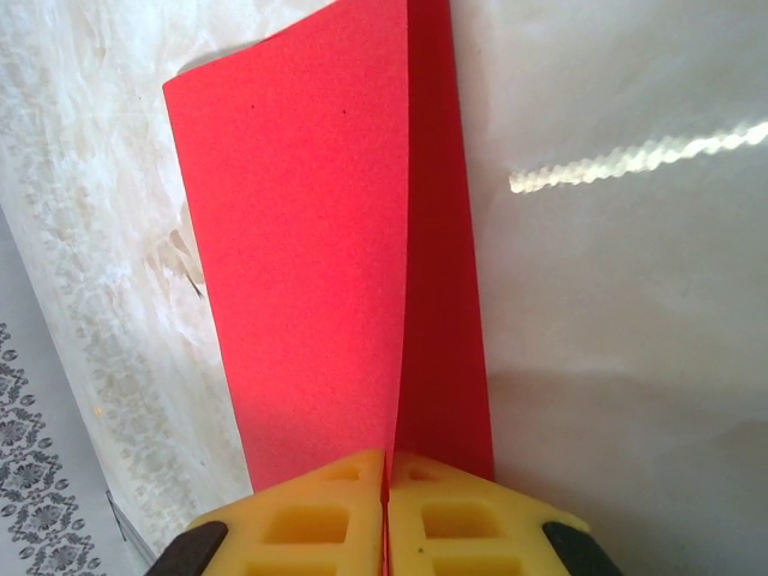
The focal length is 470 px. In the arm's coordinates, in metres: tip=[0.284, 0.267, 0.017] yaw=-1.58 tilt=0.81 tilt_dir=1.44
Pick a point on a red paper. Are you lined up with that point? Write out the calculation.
Red paper: at (318, 135)
Where the gripper would land if lowered straight down: (416, 451)
Error right in the picture: about -0.022 m
Error up in the picture: about 0.063 m
Picture right, in the arm's axes = (cos(yaw), sin(yaw)) = (cos(-1.58), sin(-1.58)) = (-0.009, -1.000)
Picture up, in the arm's axes = (-sin(yaw), cos(yaw)) = (1.000, -0.009)
Move = error right * picture right + error up * picture up = -0.022 * (-0.009, -1.000) + 0.063 * (1.000, -0.009) = (0.063, 0.021) m
New position = tip + move = (0.284, 0.267) + (0.063, 0.021) = (0.347, 0.288) m
Length of the move = sqrt(0.063^2 + 0.021^2) = 0.066 m
Lined up (within 0.02 m)? 0.066 >= 0.02, so no
